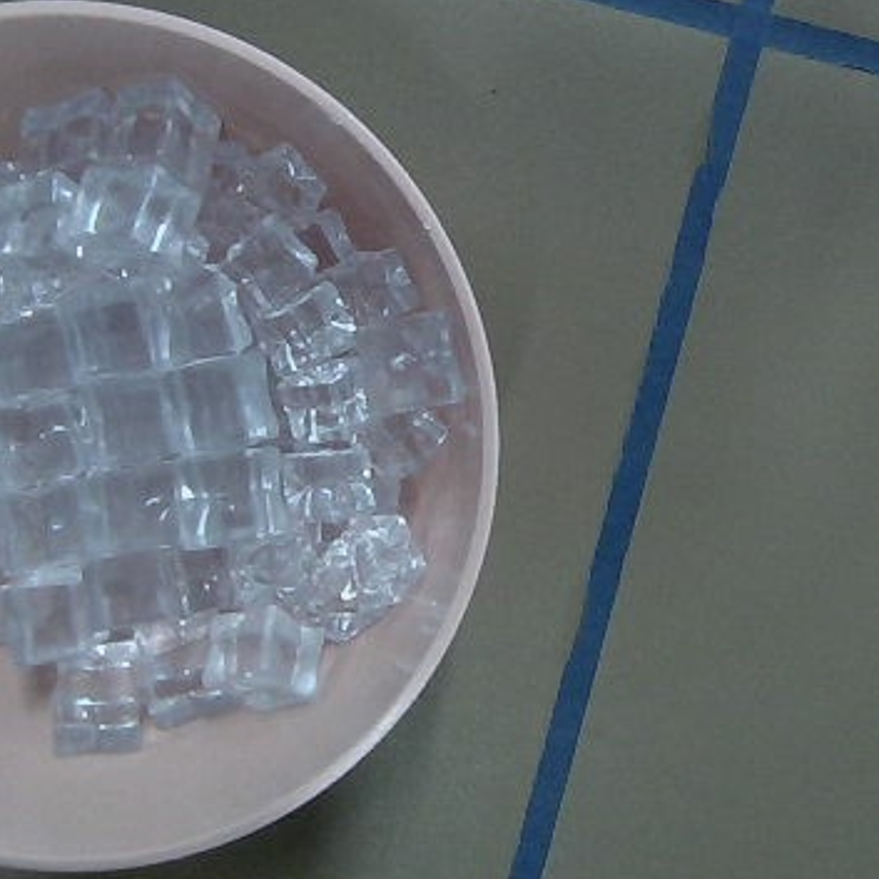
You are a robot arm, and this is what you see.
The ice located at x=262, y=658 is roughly 3.0 cm across.
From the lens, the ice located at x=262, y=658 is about 31.1 cm away.
